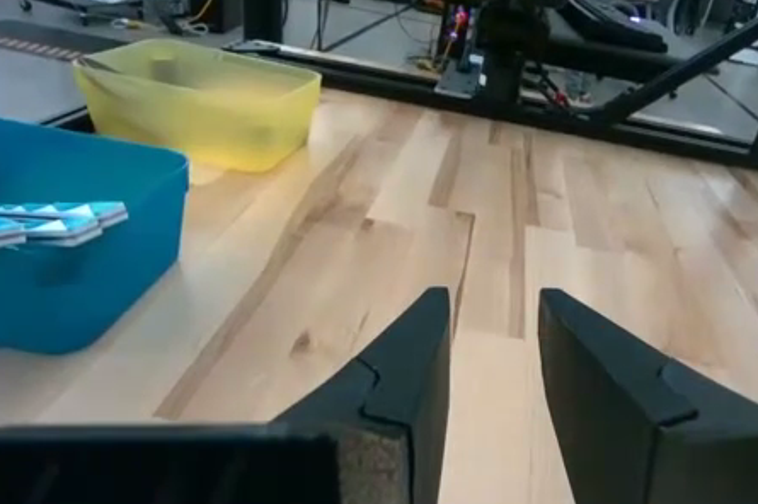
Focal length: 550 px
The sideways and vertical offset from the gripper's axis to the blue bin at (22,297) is 20.6 cm to the left and 6.7 cm down.
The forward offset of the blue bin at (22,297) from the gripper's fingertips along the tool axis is 12.7 cm.
